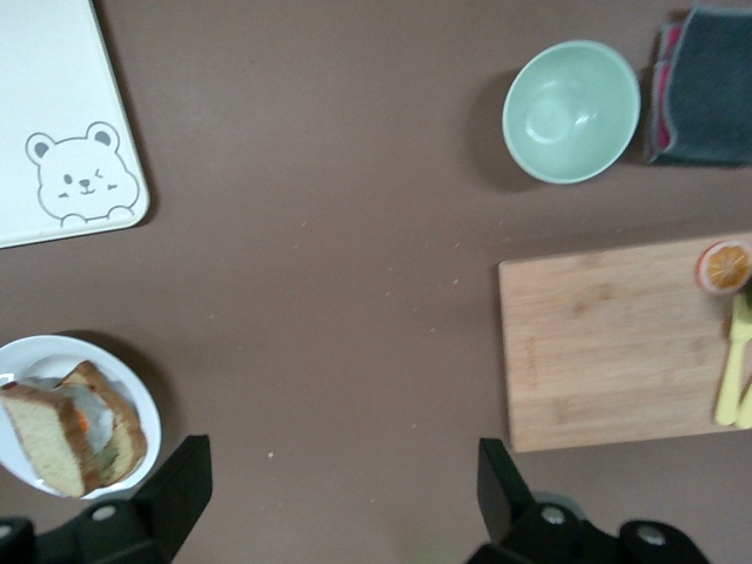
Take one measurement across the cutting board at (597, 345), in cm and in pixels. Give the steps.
True span ~ 24.2 cm
Endpoints: (504, 355), (726, 333)
Span in the image = sqrt((726 - 504)**2 + (355 - 333)**2) = 223 px
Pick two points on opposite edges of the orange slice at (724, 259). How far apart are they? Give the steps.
True span ~ 5.7 cm
Endpoints: (724, 241), (724, 294)
Span in the image = 294 - 241 = 53 px
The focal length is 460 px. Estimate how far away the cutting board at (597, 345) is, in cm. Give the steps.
Depth = focal length * true span / span in the image = 460 * 24.2 / 223 = 49.9 cm
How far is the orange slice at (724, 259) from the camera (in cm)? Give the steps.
Depth = focal length * true span / span in the image = 460 * 5.7 / 53 = 49.5 cm
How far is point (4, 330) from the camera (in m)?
0.553
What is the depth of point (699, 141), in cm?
42.5
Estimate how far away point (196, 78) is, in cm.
46.1
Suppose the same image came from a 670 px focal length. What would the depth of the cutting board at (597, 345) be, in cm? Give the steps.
Depth = focal length * true span / span in the image = 670 * 24.2 / 223 = 72.7 cm
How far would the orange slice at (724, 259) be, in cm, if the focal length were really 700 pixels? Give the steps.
Depth = focal length * true span / span in the image = 700 * 5.7 / 53 = 75.3 cm
